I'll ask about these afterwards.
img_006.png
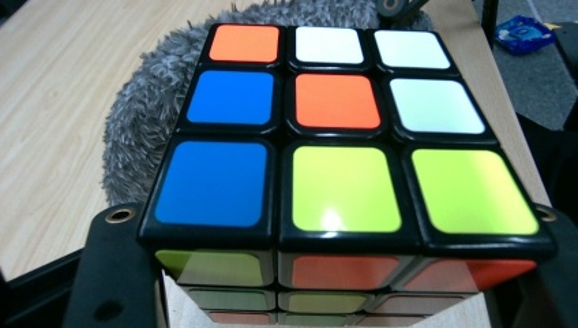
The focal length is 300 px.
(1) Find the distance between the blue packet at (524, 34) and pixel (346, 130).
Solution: Around 142.6 cm, point to point.
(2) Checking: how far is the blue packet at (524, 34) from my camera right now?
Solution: 109.5 cm or so.
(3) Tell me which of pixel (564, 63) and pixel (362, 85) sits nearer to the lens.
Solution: Pixel (362, 85).
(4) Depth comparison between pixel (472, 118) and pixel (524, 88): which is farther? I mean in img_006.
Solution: Pixel (524, 88) is deeper.
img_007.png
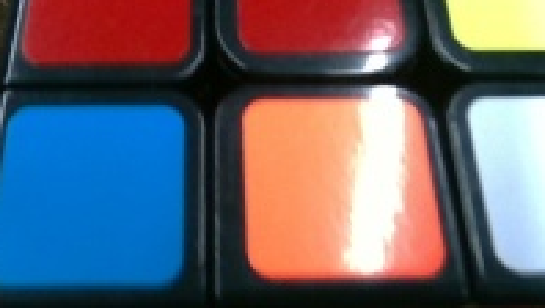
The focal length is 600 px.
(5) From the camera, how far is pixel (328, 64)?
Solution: 6.5 cm from the camera.
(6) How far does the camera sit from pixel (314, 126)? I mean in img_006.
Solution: Approximately 6.4 cm.
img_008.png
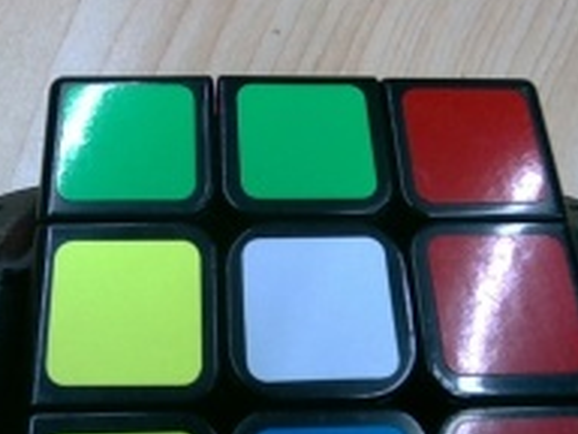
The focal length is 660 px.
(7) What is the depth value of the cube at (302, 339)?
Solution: Roughly 7.3 cm from the viewpoint.
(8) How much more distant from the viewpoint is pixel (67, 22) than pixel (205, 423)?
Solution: About 7.7 cm.
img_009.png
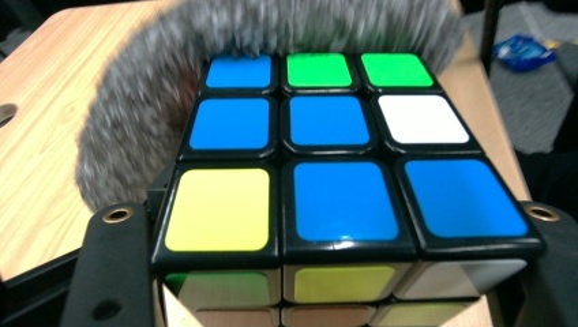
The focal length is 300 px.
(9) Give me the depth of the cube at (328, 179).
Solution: Approximately 6.9 cm.
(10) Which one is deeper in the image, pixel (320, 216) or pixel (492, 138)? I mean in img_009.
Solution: That would be pixel (492, 138).
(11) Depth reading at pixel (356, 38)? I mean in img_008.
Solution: I'd estimate 15.4 cm.
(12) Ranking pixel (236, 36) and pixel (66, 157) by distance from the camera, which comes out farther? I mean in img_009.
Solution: Pixel (66, 157) is farther.
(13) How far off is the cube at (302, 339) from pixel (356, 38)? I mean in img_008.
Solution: Roughly 9.8 cm in a straight line.
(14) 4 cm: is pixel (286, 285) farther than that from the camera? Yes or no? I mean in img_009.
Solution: yes
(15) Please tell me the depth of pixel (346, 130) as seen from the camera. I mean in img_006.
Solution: 6.4 cm, roughly.
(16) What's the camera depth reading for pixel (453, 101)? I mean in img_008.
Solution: It's 8.8 cm away.
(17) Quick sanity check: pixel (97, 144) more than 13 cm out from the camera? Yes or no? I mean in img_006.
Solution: yes
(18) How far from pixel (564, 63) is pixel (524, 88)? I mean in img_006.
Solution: About 20.0 cm, straight-line.
